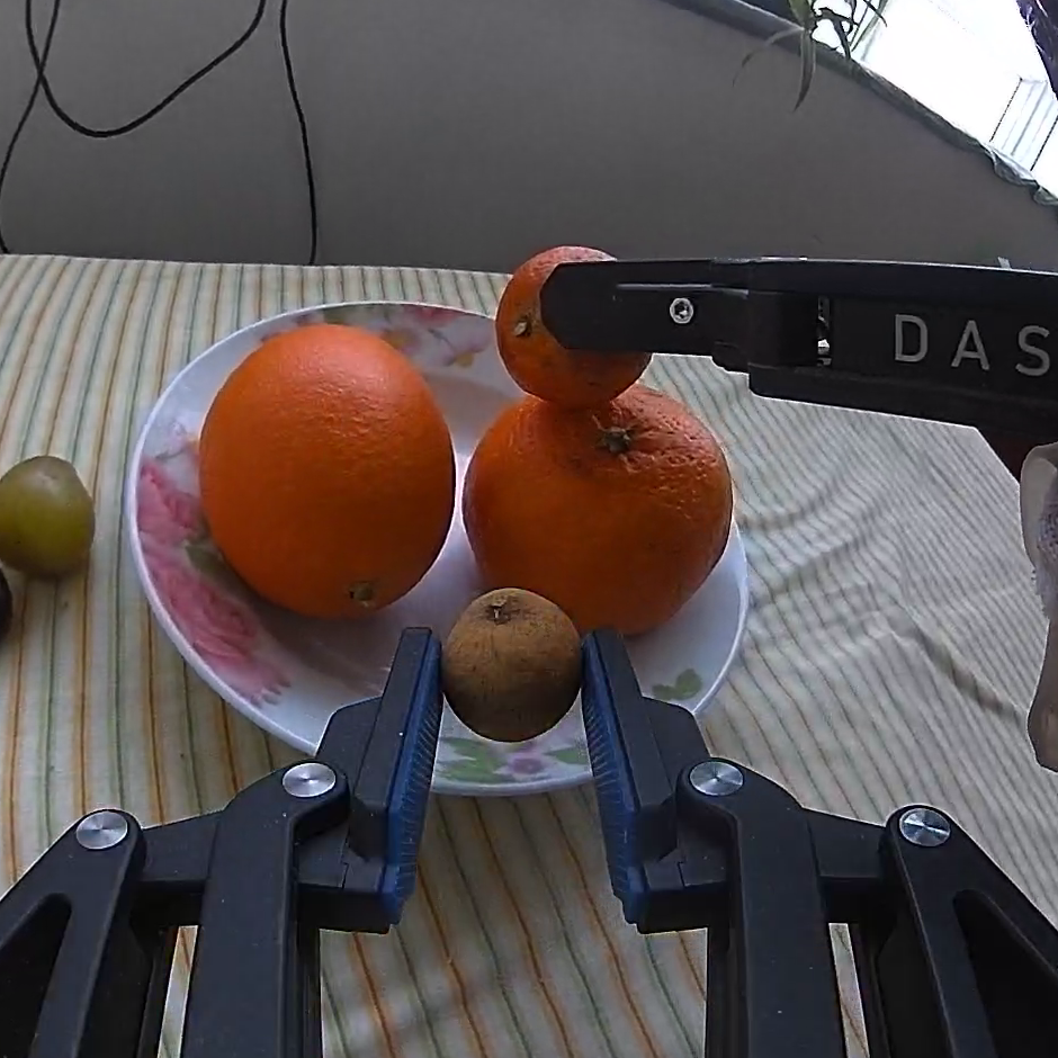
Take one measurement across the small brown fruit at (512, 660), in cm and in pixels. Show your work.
Physical span ≈ 2.7 cm
Edge pixels: (512, 589), (512, 743)
Apparent span = 743 - 589 = 154 px
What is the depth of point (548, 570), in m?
0.16
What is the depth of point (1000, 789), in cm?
19.2
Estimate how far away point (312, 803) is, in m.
0.07
